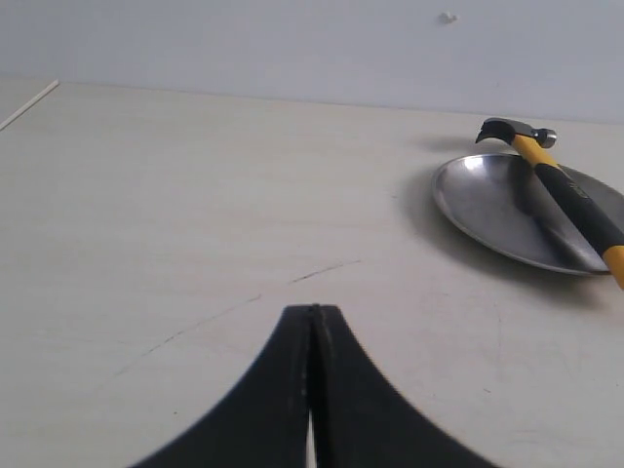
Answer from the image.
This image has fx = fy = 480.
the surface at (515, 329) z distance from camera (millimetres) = 348
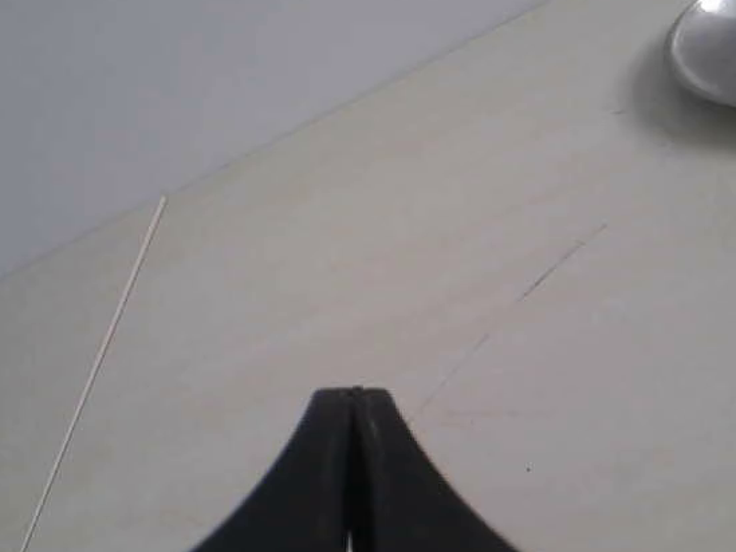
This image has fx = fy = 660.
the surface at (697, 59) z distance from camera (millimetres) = 420
